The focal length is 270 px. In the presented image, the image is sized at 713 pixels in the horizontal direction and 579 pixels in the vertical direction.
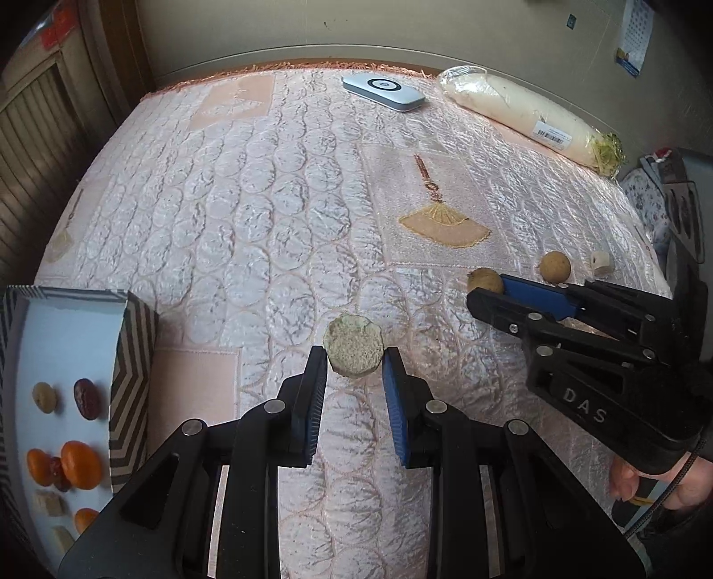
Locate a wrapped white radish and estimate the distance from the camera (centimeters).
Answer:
[530, 118], 24.5 centimeters

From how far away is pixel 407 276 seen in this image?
0.173 m

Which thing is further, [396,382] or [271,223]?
[271,223]

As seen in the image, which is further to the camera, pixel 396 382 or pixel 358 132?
pixel 358 132

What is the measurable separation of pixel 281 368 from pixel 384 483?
85 millimetres

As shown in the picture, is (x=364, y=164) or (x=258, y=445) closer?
(x=258, y=445)

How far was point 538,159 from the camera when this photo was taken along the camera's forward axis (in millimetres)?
262

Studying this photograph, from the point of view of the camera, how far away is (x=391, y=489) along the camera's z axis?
118mm

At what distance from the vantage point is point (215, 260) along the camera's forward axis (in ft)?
0.547

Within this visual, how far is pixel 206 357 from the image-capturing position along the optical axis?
5.49 inches

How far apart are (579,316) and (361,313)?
0.449ft

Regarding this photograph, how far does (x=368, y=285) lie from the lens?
168 mm

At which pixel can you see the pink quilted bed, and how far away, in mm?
(268,201), 190 mm

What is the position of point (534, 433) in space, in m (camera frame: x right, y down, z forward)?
(0.054, 0.042, 0.061)

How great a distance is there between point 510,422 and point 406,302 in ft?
0.344

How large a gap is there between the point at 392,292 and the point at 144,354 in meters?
0.158

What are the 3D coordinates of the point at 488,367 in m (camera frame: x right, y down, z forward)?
(0.084, 0.047, 0.151)

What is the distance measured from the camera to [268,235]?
179 millimetres

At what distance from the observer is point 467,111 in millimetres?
289

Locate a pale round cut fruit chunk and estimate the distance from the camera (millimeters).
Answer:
[353, 351], 114 millimeters

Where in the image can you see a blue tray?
(54, 401)
